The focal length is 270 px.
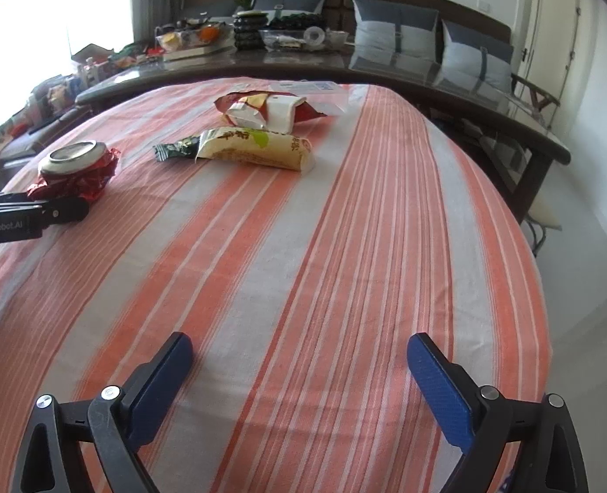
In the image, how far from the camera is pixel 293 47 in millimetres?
550

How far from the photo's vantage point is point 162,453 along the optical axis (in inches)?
2.90

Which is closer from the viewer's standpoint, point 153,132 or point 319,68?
point 153,132

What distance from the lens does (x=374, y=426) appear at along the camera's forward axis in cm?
8.7

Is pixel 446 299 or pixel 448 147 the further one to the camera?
pixel 448 147

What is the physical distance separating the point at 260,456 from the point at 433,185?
0.211 m

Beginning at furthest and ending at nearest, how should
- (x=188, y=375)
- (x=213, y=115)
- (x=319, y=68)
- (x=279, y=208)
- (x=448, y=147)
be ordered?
(x=319, y=68) > (x=213, y=115) > (x=448, y=147) > (x=279, y=208) > (x=188, y=375)

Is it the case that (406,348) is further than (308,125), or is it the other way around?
(308,125)

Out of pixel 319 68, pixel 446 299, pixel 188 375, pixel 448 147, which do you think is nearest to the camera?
pixel 188 375

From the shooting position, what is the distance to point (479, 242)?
154 millimetres

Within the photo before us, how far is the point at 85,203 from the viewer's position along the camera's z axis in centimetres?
16.1

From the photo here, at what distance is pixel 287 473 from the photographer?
0.243 feet

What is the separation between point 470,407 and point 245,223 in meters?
0.149

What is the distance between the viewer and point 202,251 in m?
0.147

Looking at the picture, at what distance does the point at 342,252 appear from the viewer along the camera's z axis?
0.150m

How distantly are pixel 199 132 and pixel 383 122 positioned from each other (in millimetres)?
201

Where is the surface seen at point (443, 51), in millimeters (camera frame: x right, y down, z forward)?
(943, -1328, 1284)

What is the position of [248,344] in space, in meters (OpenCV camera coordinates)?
(-0.024, 0.043, 0.112)

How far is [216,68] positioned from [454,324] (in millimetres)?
568

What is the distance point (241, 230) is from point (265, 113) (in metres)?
0.149

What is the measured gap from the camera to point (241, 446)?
3.19 inches

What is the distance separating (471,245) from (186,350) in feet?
0.566

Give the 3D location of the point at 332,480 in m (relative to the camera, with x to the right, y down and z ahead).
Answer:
(0.011, 0.086, 0.072)
